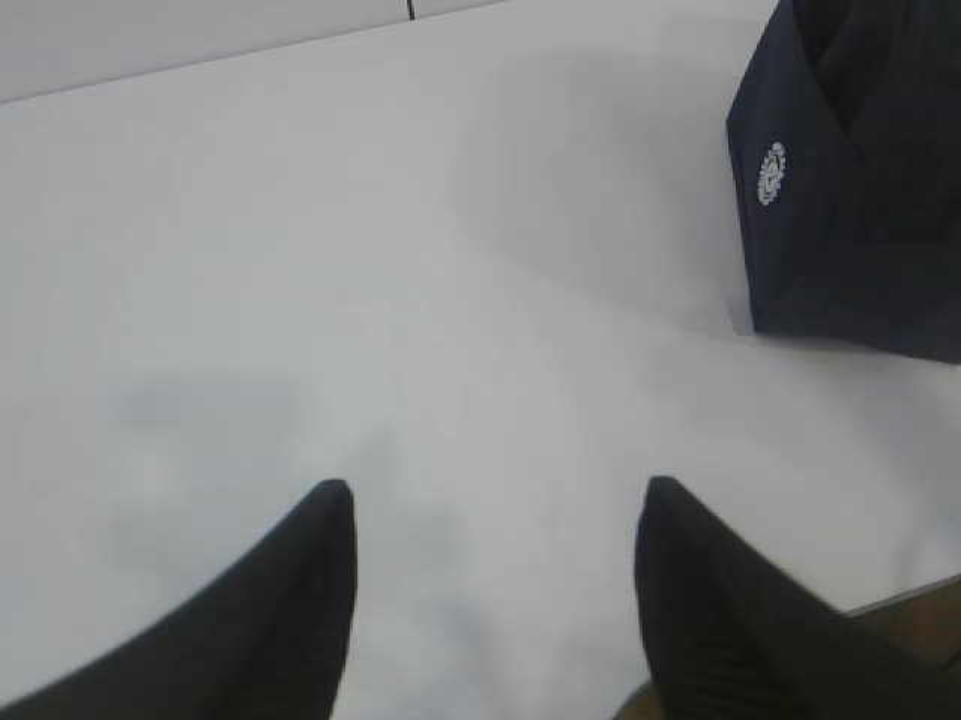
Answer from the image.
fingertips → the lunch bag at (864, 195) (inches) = 11.9
